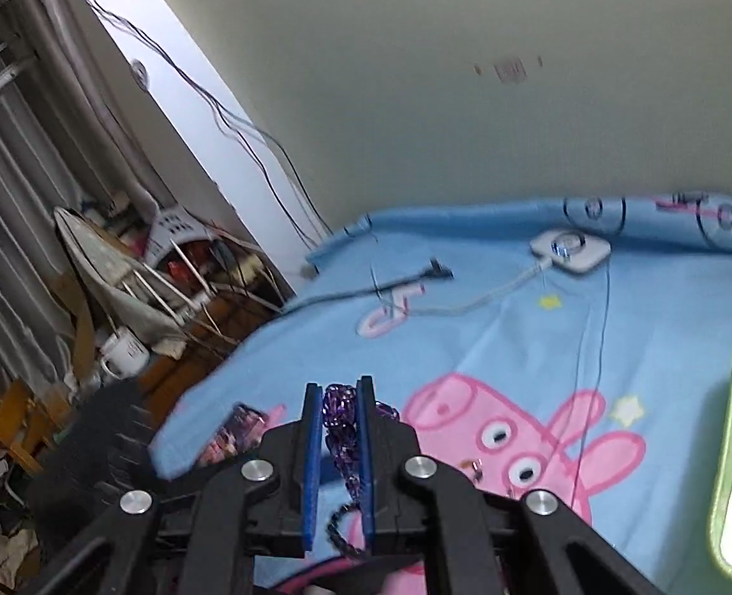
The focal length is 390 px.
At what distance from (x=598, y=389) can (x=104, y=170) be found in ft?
6.80

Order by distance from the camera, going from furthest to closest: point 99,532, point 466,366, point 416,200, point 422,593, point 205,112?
point 205,112, point 416,200, point 466,366, point 422,593, point 99,532

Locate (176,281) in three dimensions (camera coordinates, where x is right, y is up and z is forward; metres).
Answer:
(-0.434, 0.037, 0.826)

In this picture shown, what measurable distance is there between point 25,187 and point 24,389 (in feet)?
4.08

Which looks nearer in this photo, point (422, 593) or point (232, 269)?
point (422, 593)

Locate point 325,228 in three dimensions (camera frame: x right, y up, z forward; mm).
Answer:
(-88, 153, 855)

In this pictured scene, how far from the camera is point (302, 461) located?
80 millimetres

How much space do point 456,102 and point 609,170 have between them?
194mm

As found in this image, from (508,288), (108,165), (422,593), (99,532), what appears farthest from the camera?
(108,165)

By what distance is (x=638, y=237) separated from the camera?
0.33 metres

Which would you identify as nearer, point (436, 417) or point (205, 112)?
point (436, 417)

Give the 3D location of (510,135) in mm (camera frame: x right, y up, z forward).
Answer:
(169, 185, 403)

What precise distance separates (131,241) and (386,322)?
1.37m

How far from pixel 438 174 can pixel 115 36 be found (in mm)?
689

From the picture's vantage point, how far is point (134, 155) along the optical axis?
2.941 ft

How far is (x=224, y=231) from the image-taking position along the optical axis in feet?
2.85

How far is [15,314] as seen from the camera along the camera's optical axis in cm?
134.2

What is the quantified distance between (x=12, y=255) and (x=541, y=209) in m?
2.10

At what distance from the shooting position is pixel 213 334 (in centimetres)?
79.2

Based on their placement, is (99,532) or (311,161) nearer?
(99,532)

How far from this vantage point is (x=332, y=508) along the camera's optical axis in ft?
1.00

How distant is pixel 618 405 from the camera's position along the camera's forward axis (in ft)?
0.79

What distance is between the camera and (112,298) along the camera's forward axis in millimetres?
689
